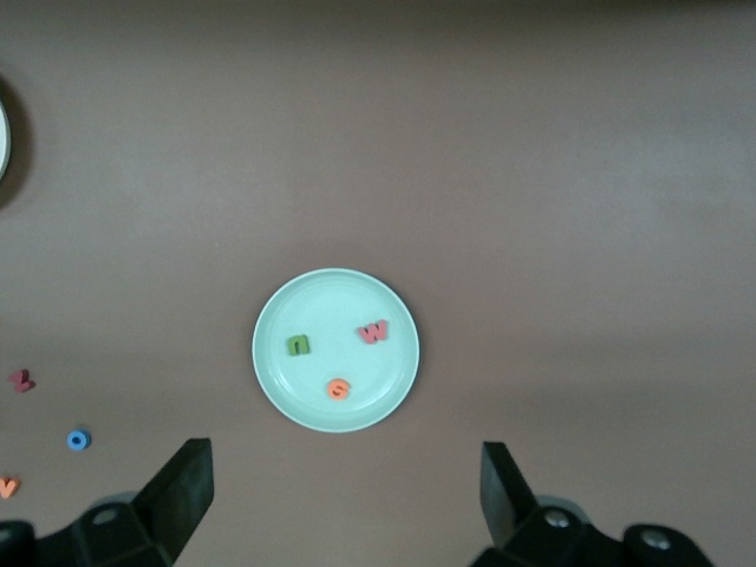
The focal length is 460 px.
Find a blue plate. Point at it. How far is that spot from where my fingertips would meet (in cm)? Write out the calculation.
Where the fingertips would meet: at (350, 451), depth ≈ 16.4 cm
Blue plate: at (319, 336), depth ≈ 56.1 cm
Ahead = object depth − fingertip depth = 56.1 − 16.4 = 39.7 cm
Right of the fingertips ≈ -6.4 cm
Down from the fingertips ≈ 0.2 cm
Straight-line distance = √(ahead² + right² + down²) = √(39.7² + (-6.4)² + 0.2²) = 40.2 cm
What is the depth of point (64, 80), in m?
0.55
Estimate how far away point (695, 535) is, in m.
0.58
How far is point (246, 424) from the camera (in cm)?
57.8
